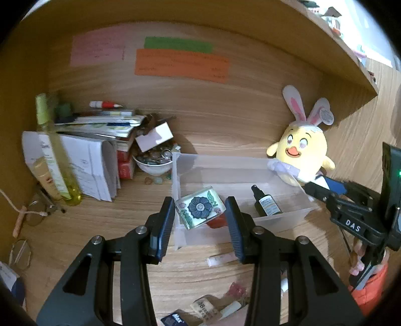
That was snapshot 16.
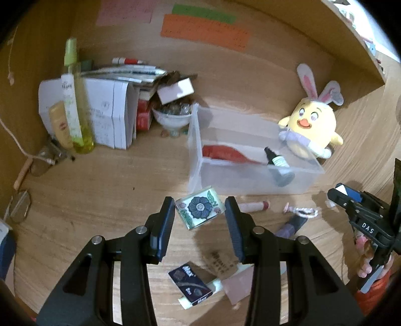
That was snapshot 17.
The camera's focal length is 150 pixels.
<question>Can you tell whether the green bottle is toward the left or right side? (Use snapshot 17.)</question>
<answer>left</answer>
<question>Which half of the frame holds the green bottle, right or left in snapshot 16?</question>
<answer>right</answer>
